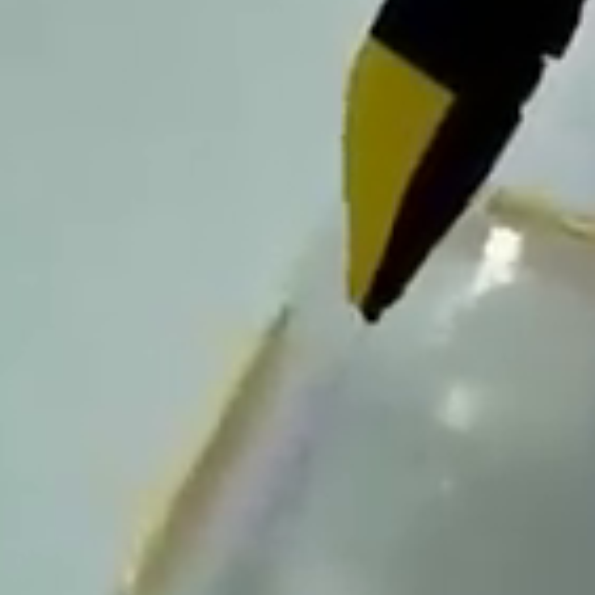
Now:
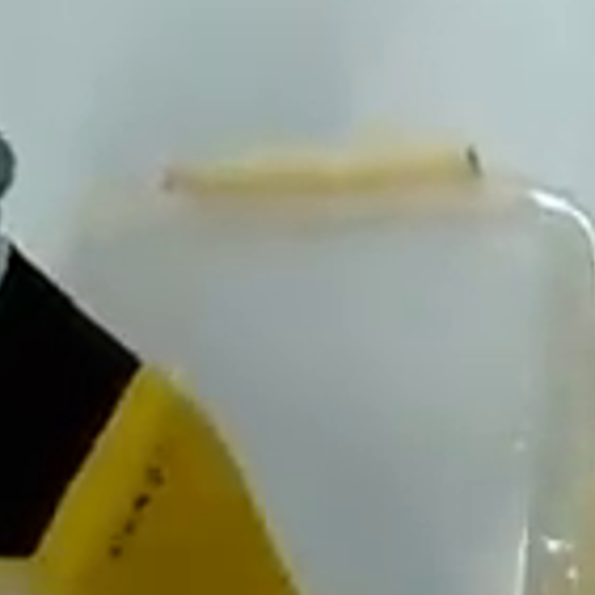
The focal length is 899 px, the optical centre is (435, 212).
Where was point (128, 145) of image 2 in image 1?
[301, 140]
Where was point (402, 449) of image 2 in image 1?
[498, 473]
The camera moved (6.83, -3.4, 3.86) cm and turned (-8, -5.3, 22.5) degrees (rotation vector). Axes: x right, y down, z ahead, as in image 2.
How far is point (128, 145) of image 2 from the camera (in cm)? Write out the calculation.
Same point in image 1: (301, 140)
Lens distortion: too large to triangulate
Depth ~ 29.0 cm
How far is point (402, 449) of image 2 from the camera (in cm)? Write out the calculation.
Same point in image 1: (498, 473)
Lens distortion: too large to triangulate
Depth ~ 21.1 cm
